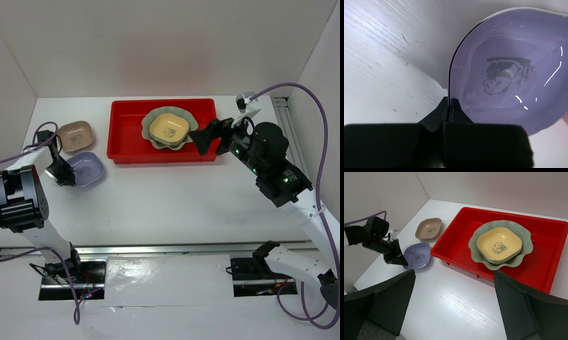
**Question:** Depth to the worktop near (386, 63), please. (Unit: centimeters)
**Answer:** I'd estimate 12.9 centimetres.

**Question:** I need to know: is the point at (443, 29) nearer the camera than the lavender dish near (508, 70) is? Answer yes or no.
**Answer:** yes

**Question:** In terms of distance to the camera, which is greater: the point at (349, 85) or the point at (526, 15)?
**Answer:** Farther: the point at (349, 85)

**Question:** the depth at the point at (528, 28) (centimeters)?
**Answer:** Roughly 12.2 centimetres.

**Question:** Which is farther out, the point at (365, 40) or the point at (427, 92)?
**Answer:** It would be the point at (427, 92).

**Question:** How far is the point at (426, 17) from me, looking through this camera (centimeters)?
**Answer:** Somewhere near 10.9 centimetres.

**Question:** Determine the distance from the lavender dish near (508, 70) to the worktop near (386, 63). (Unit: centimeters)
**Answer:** About 12.4 centimetres, straight-line.

